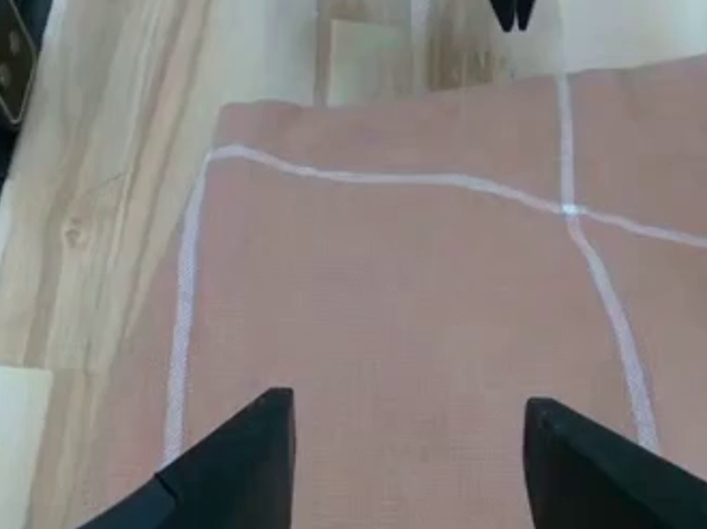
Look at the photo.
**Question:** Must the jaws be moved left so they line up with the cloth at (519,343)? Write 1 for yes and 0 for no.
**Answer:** 0

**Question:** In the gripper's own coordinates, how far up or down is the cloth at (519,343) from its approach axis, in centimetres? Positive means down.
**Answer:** 6.9

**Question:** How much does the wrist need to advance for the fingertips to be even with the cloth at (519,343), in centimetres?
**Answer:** 18.7

